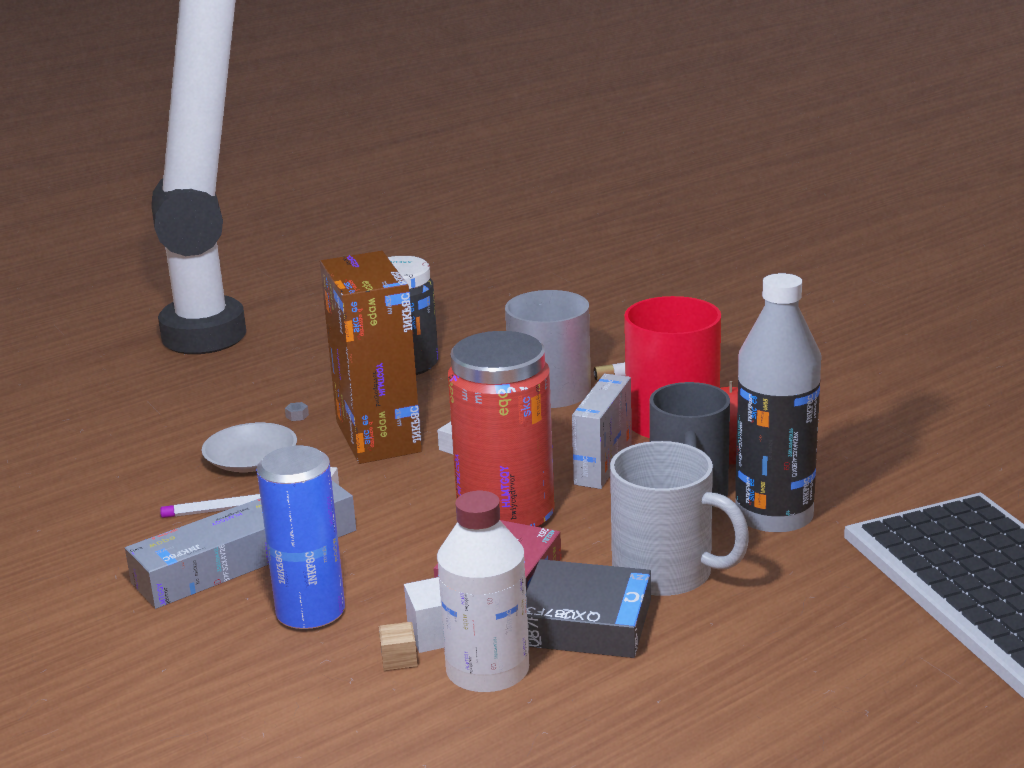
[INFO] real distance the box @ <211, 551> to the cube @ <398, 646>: 20 cm
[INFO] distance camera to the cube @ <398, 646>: 109 cm
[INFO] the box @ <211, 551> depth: 120 cm
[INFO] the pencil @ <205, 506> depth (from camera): 131 cm
